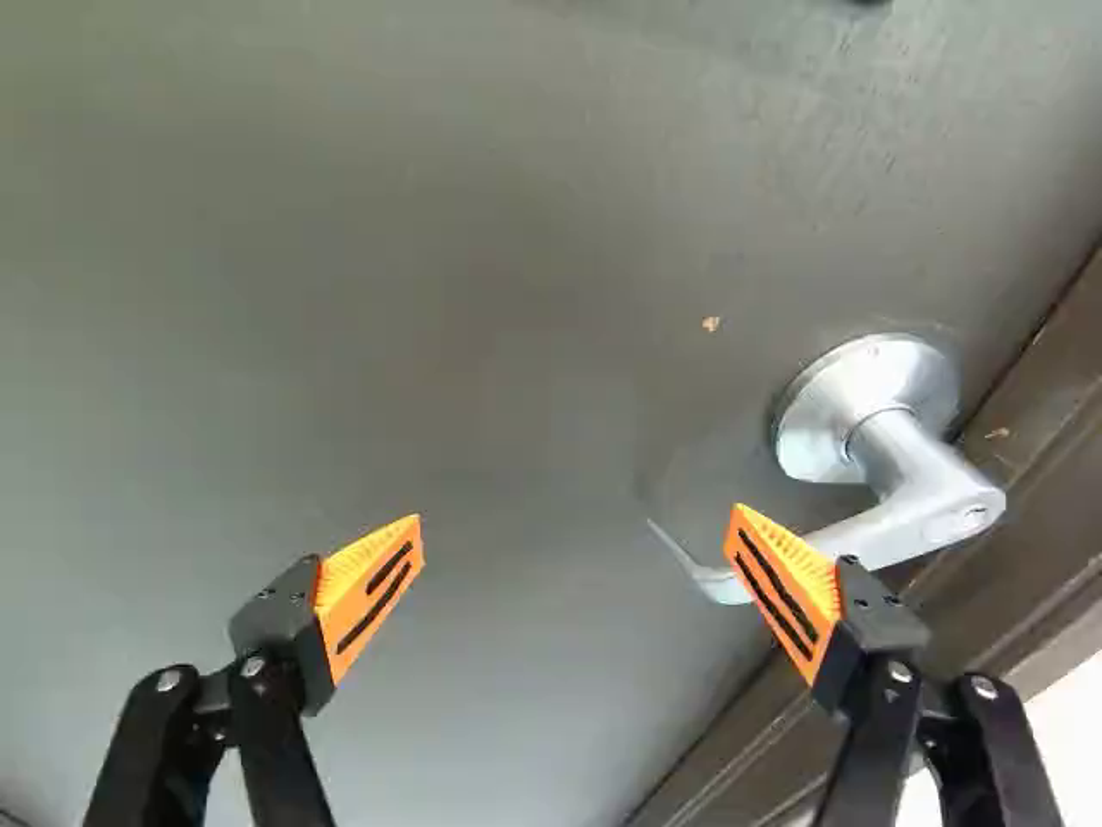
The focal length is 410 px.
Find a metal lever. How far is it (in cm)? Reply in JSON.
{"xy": [863, 417], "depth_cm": 19.1}
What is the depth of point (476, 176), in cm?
15.0
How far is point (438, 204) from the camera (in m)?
0.154
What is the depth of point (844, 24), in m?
0.130
